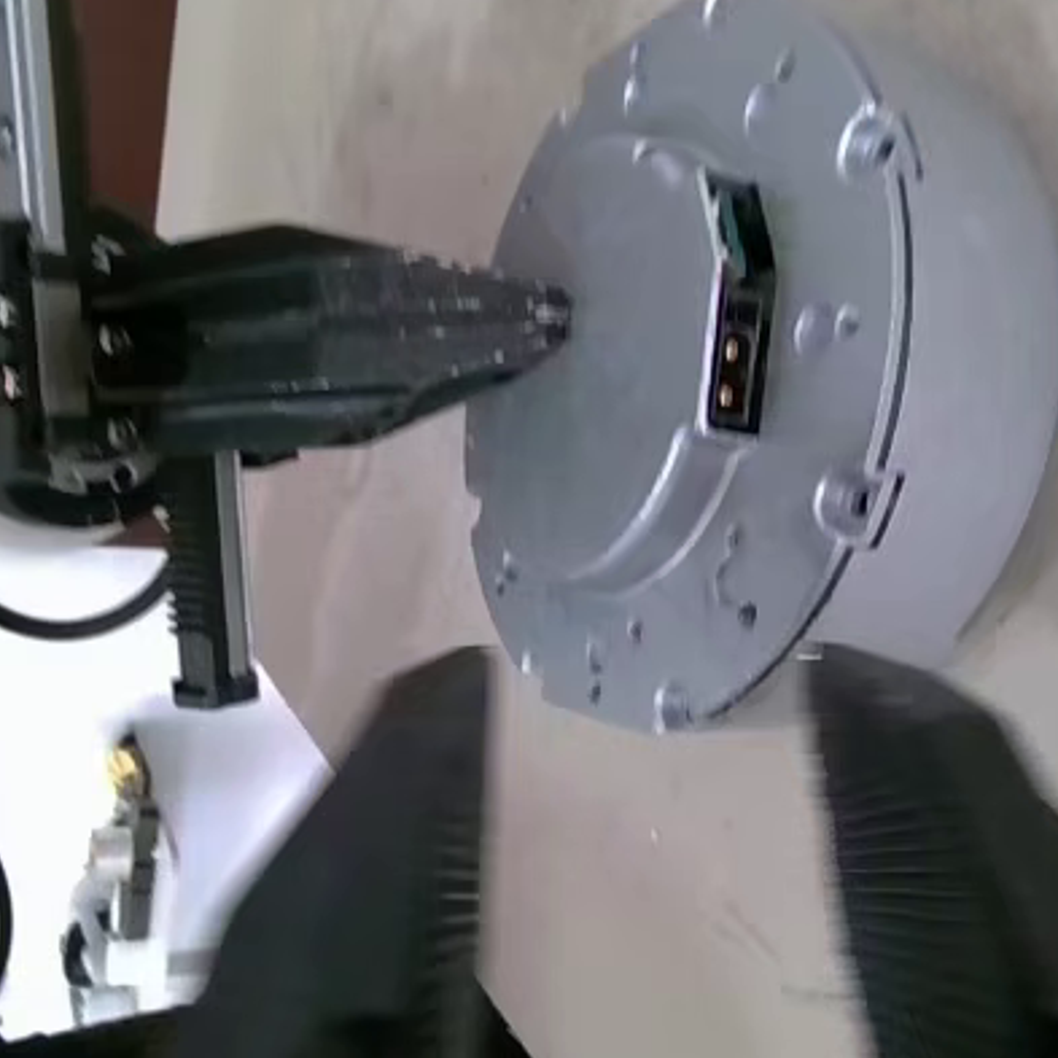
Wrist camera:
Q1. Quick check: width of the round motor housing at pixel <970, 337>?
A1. 2.4 in

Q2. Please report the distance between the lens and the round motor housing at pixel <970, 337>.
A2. 4.3 in

